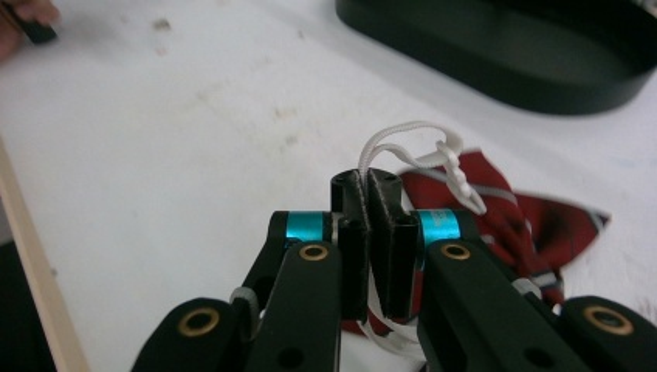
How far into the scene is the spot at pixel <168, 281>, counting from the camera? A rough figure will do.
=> 0.19 m
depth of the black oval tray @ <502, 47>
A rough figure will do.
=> 0.30 m
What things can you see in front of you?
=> Gripper, white cord, dark red cloth, black tray, part of a hand
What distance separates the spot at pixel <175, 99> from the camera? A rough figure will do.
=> 0.29 m
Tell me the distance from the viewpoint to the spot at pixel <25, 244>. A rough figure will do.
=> 0.21 m
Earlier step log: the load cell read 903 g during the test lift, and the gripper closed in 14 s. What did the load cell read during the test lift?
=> The load cell read 903 g during the test lift.
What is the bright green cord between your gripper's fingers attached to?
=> The cord is white, not green.
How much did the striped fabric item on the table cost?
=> I can't tell its price from a photo.
